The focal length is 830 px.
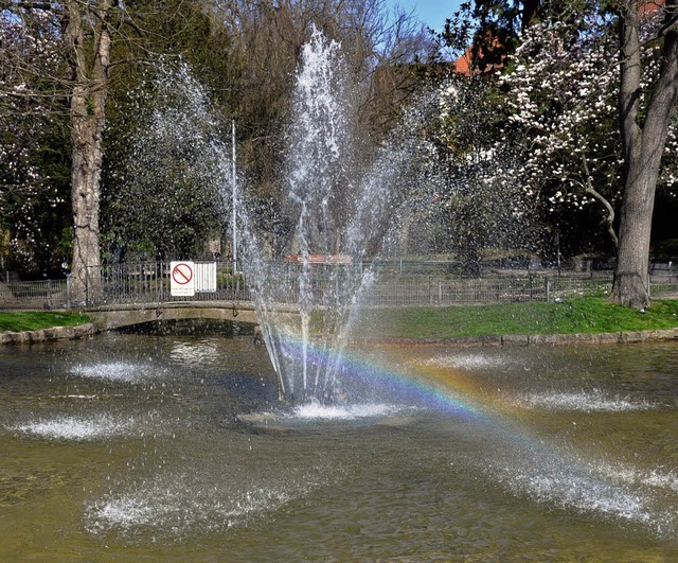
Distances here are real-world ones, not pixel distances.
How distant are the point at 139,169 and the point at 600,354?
20.7m

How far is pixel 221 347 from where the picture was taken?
20.2m

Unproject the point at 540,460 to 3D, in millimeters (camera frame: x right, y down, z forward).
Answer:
(2352, 2087, 9625)

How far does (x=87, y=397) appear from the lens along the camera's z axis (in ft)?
44.4

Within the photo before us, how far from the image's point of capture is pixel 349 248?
44.0 m

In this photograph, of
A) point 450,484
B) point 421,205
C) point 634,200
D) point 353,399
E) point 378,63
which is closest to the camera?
point 450,484

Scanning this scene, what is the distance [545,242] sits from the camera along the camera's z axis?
42156mm

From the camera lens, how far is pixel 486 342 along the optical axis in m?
19.7

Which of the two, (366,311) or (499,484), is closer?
(499,484)

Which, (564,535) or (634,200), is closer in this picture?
(564,535)

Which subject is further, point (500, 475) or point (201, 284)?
point (201, 284)

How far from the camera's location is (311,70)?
1515 inches

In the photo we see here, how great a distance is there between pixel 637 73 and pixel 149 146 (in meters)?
18.5

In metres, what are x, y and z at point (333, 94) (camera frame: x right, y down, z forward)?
(-0.27, -8.63, 38.22)

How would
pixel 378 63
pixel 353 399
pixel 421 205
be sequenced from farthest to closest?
pixel 378 63
pixel 421 205
pixel 353 399

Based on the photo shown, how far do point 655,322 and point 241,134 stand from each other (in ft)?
71.0

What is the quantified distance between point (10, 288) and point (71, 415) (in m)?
16.2

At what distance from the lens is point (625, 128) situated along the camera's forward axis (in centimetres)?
2314

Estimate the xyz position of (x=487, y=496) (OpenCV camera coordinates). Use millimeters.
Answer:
(1504, 2173, 8344)

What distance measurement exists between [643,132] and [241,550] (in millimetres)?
19180

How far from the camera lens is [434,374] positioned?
15711mm

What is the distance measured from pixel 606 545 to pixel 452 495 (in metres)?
1.73

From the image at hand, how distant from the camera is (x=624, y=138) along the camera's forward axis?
76.4 feet
